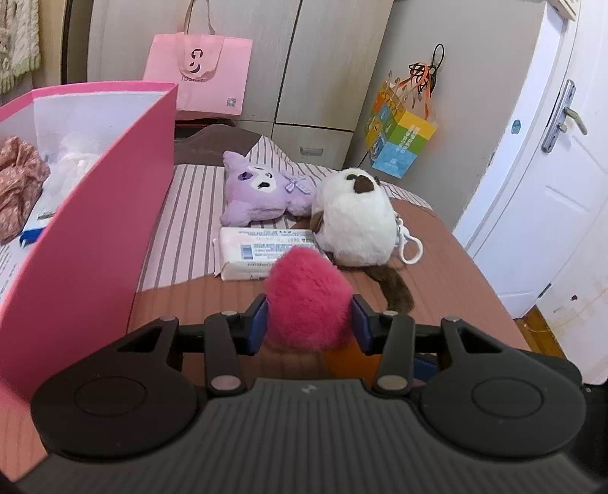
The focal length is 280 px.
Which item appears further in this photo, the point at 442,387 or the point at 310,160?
the point at 310,160

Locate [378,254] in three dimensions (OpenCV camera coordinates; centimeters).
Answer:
(5.8, 1.5, 22.3)

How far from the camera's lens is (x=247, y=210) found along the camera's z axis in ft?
0.784

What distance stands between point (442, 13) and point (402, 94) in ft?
1.087

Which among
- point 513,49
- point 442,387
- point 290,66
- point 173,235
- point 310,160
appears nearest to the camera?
point 442,387

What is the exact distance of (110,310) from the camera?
123 mm

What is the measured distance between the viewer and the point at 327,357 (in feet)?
0.531

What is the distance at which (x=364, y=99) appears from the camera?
1.018 meters

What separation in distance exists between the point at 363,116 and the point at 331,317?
1086mm

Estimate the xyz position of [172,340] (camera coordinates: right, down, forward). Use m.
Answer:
(-0.041, 0.033, 0.076)

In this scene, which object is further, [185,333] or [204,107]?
[204,107]

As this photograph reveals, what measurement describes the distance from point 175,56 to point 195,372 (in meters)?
0.828

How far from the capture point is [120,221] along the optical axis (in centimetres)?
13.7

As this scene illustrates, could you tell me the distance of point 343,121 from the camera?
106.2 centimetres

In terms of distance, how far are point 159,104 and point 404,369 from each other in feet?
0.740

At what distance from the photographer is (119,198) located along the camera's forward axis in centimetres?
13.1

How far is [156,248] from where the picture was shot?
21.0 centimetres

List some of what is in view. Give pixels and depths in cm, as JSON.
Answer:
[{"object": "plush toys", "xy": [352, 220], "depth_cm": 20.4}, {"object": "bed", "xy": [456, 266], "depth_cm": 30.1}]
